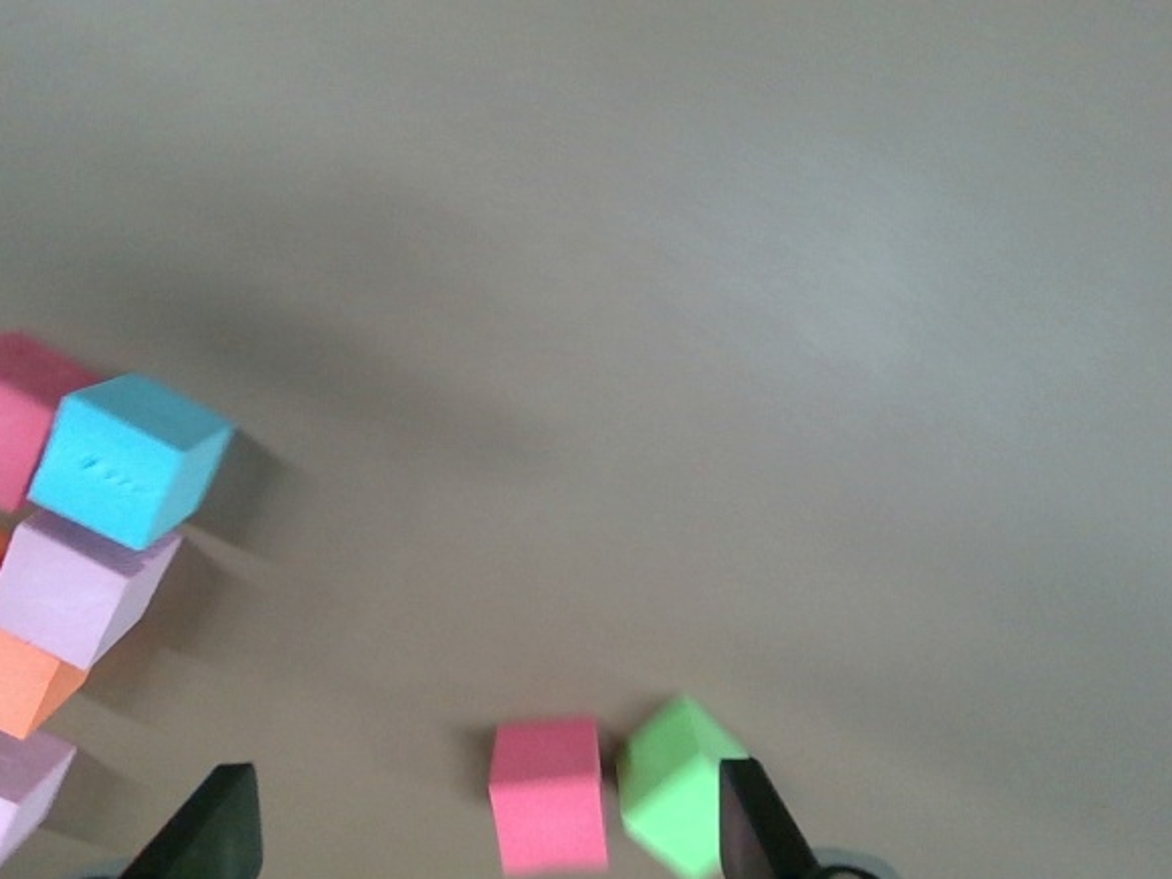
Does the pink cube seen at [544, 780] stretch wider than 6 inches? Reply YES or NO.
NO
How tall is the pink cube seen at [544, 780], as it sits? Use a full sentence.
The pink cube seen at [544, 780] stands 2.3 inches high.
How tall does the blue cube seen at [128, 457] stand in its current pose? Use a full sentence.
The blue cube seen at [128, 457] stands 2.5 inches high.
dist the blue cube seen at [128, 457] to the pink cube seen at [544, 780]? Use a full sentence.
Going straight from the blue cube seen at [128, 457] to the pink cube seen at [544, 780] covers 10.5 inches.
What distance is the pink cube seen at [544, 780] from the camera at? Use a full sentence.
As far as I can tell, the pink cube seen at [544, 780] is 16.7 inches from the camera.
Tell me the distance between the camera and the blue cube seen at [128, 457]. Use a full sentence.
The distance from the camera to the blue cube seen at [128, 457] comes out to 14.4 inches.
